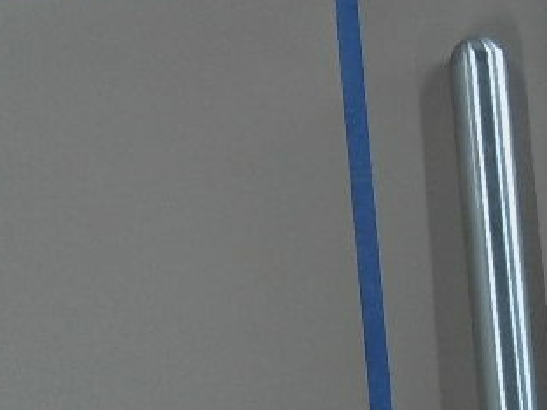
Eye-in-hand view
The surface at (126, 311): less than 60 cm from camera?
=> yes
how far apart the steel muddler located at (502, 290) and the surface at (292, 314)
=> 9.0 cm
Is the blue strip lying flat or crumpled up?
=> The blue strip is lying flat on the surface.
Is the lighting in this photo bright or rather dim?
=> The lighting is rather dim, leaving the surface a dull grey.
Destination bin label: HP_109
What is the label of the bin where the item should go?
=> The item should go in the bin labelled HP_109.
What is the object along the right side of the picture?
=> A shiny metal rod with a rounded end
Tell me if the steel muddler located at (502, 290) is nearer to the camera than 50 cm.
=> yes
